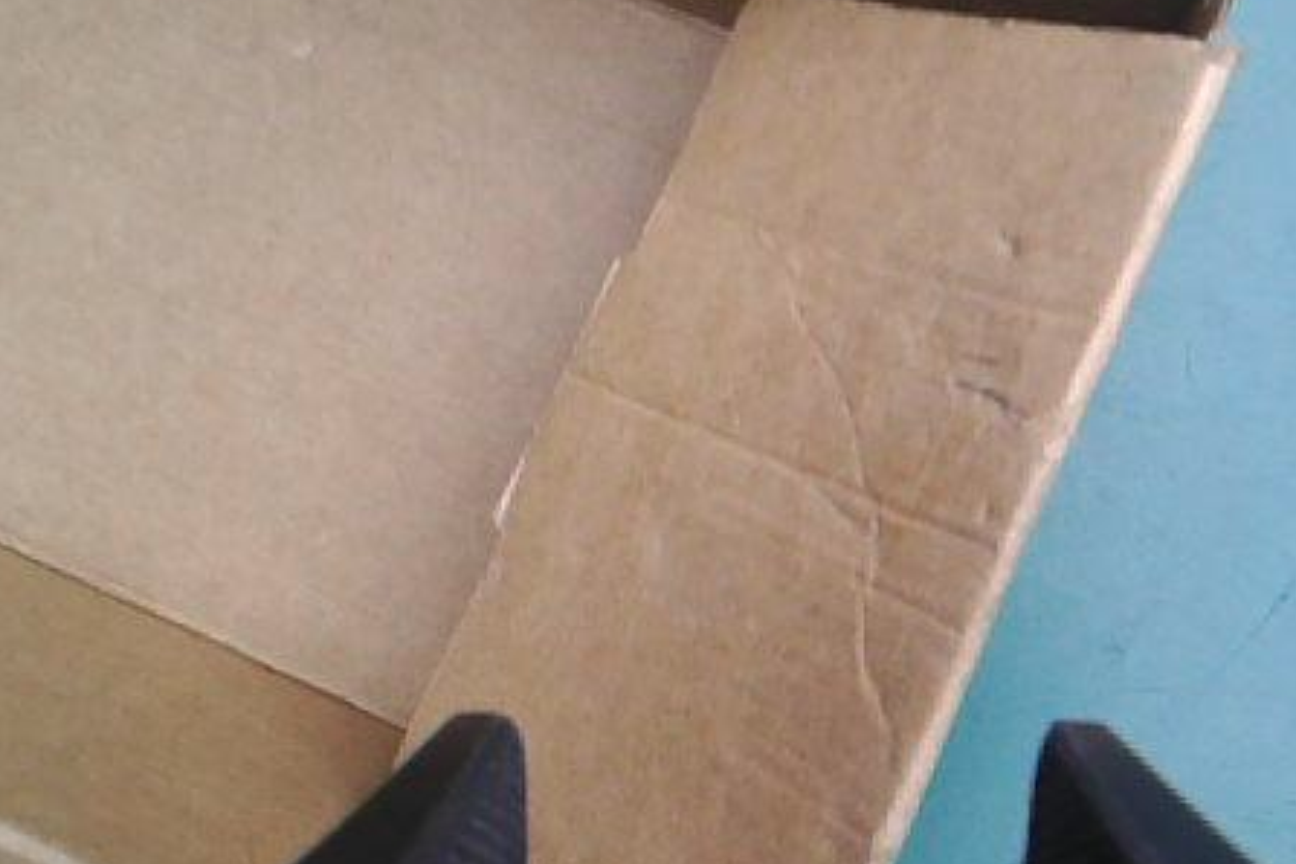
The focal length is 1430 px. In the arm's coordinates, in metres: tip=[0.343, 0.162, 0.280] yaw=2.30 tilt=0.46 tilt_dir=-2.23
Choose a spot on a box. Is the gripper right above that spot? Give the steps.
Box: at (526, 265)
Where the gripper would land: (814, 723)
Offset right in the image: about -0.071 m
Offset up in the image: about 0.089 m
Image right, in the arm's axes = (cos(yaw), sin(yaw)) = (cos(2.30), sin(2.30)) = (-0.666, 0.746)
Image up, in the arm's axes = (-sin(yaw), cos(yaw)) = (-0.746, -0.666)
Move = offset right * image right + offset up * image up = -0.071 * (-0.666, 0.746) + 0.089 * (-0.746, -0.666) = (-0.019, -0.112) m
New position = tip + move = (0.343, 0.162) + (-0.019, -0.112) = (0.324, 0.050) m
Distance to move = sqrt((-0.019)^2 + (-0.112)^2) = 0.114 m
Lined up (within 0.02 m)? 0.114 >= 0.02, so no
